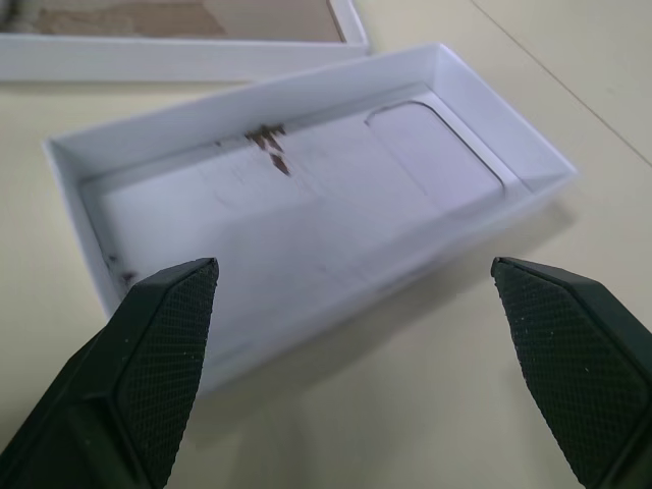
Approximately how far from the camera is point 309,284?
0.526 feet

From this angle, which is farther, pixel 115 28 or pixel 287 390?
pixel 115 28

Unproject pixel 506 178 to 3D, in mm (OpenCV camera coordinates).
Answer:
(98, -34, 211)

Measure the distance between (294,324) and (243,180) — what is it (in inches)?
2.89

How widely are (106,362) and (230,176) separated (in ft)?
0.437

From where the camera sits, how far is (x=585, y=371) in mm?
69

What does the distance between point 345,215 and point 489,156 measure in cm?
9.4

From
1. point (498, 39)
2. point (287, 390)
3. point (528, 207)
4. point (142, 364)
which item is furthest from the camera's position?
point (498, 39)

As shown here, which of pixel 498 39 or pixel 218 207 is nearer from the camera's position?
pixel 218 207

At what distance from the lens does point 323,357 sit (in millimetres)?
144

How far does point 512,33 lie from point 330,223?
239 mm

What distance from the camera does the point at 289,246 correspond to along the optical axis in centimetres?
16.9

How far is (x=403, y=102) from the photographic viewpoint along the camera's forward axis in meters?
0.230

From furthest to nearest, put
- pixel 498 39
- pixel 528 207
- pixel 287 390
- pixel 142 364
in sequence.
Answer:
pixel 498 39 > pixel 528 207 > pixel 287 390 > pixel 142 364

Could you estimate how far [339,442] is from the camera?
132 millimetres

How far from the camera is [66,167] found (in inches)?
6.21

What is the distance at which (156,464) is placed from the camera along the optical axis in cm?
6.5

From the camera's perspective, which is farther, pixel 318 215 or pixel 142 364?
pixel 318 215

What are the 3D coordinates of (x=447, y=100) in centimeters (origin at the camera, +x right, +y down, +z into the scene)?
(7.4, -8.3, 23.2)

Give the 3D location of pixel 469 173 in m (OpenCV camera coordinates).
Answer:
(0.078, -0.037, 0.211)

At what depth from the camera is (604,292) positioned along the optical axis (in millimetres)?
73

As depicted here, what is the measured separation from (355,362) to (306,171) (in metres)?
0.093

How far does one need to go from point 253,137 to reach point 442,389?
0.140m
